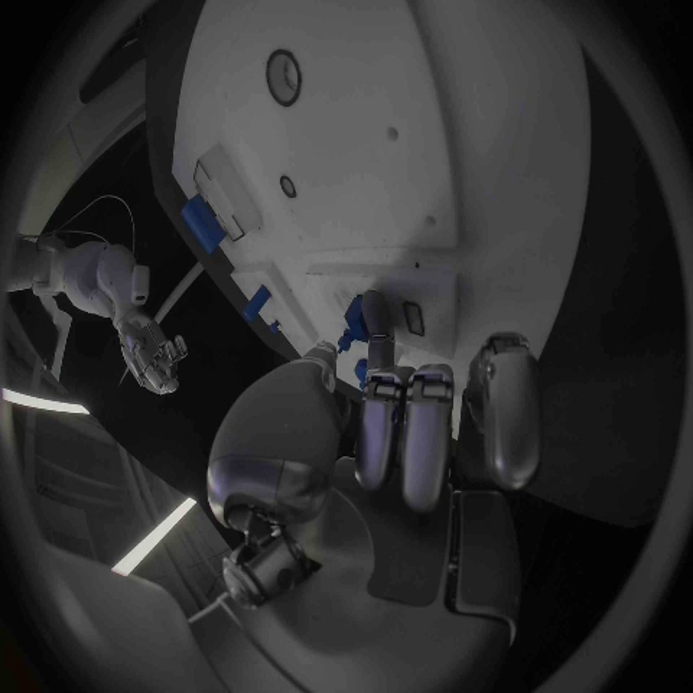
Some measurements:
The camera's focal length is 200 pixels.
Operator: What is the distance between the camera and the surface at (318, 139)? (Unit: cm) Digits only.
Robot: 7
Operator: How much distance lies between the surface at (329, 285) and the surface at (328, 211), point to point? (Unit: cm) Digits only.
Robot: 6
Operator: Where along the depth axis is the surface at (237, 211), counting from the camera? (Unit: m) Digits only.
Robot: 0.13
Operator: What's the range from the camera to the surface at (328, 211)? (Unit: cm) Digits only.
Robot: 10
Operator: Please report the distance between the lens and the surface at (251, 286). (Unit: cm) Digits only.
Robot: 26
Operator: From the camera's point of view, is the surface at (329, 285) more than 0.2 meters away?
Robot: no
